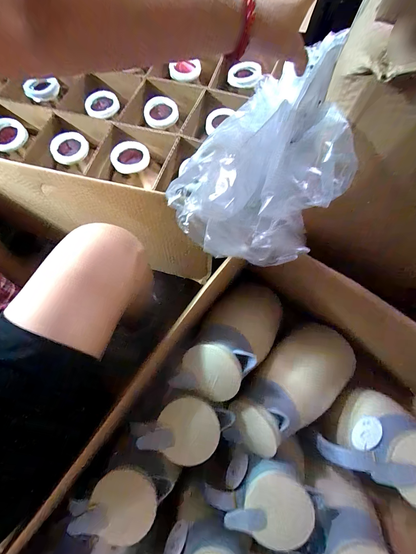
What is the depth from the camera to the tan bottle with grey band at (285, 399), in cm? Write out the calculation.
Opposite edges: (337, 332), (246, 448)
True size across the line of sight ≈ 24.7 cm
Size in the image = √((337 − 246)² + (448 − 332)²) = 147 px
Focal length ≈ 250 px
Depth = focal length × true size ÷ size in the image = 250 × 24.7 ÷ 147 = 42.0 cm
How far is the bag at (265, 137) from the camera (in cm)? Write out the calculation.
Opposite edges: (348, 29), (182, 229)
True size across the line of sight ≈ 30.6 cm
Size in the image = √((348 − 182)² + (229 − 29)²) = 260 px
Depth = focal length × true size ÷ size in the image = 250 × 30.6 ÷ 260 = 29.4 cm
